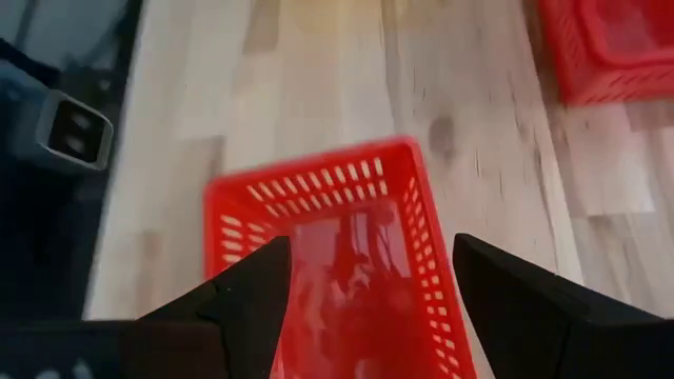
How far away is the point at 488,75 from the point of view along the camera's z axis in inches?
9.13

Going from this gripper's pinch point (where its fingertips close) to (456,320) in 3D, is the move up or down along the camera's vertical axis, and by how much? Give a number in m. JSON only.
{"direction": "down", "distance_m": 0.036}

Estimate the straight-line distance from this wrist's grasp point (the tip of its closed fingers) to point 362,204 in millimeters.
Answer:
112

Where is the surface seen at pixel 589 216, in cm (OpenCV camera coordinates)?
(14.1, 1.5, 19.5)

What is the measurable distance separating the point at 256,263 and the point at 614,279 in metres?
0.20

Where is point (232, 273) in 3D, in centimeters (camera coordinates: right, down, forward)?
(-2.5, 1.8, 7.6)

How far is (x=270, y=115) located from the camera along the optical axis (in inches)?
10.07

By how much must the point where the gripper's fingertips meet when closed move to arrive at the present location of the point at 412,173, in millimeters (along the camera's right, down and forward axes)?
(26, -28, 74)

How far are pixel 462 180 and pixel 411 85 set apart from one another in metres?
0.08

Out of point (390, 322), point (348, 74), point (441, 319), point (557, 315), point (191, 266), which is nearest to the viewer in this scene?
point (557, 315)

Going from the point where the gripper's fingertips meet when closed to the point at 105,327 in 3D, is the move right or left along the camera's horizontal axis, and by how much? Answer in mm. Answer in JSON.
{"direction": "left", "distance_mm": 35}

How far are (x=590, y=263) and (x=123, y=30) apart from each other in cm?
40.7

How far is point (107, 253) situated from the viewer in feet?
0.81

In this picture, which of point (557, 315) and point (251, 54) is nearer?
point (557, 315)

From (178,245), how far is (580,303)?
0.773 ft

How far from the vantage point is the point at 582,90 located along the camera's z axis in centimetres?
19.6

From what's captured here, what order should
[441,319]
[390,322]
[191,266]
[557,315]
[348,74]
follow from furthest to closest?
[348,74], [191,266], [390,322], [441,319], [557,315]

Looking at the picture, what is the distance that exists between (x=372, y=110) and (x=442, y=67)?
5.8 centimetres

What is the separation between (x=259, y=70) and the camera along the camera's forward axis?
10.63 inches

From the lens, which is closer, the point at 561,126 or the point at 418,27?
the point at 561,126

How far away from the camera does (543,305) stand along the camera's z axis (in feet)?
0.21

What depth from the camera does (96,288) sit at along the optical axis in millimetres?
241

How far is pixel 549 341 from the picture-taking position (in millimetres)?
64

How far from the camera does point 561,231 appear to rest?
196 millimetres

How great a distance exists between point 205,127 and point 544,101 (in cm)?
24.0

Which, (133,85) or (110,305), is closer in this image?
(110,305)

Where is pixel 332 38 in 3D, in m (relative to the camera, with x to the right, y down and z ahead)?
(-0.009, -0.118, 0.266)
